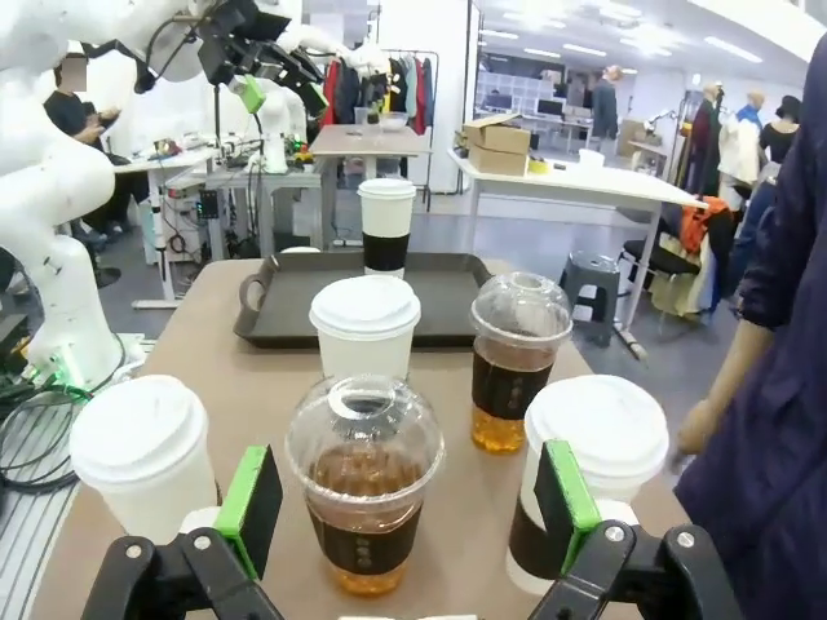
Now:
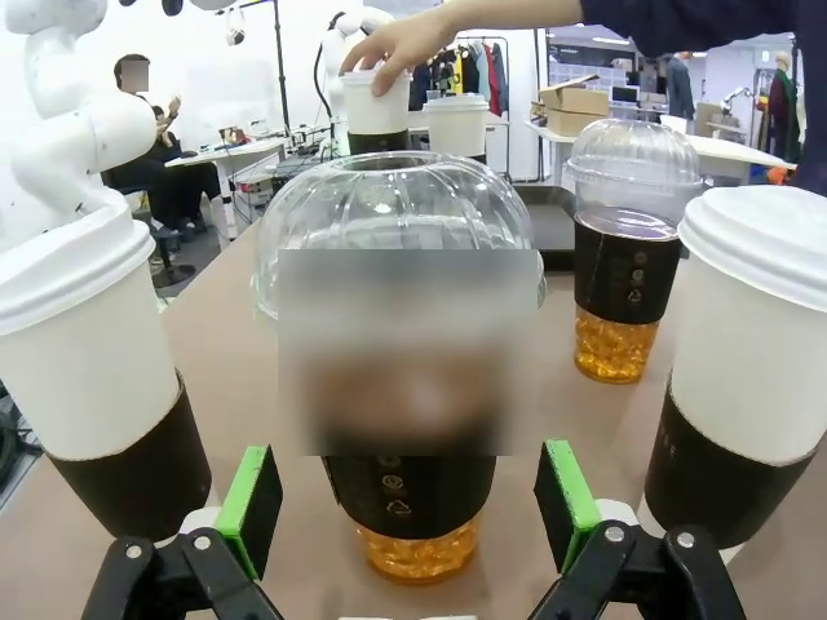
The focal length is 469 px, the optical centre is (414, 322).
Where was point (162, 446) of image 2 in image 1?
hidden
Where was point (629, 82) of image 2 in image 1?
[557, 93]
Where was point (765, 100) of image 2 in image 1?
[689, 126]
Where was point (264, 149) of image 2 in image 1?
[195, 161]
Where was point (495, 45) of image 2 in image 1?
[426, 60]
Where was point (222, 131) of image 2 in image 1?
[157, 142]
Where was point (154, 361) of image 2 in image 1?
[211, 481]
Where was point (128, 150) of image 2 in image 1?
[90, 203]
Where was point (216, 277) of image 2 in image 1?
[178, 337]
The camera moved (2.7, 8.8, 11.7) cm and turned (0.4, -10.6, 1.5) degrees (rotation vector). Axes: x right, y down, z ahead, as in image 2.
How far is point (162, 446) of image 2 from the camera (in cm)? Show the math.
In image 1: hidden, so can't triangulate
Depth ≈ 16.8 cm
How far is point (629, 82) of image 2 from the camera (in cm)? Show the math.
In image 1: (557, 93)
Lens distortion: too large to triangulate
Depth ≈ 482.9 cm
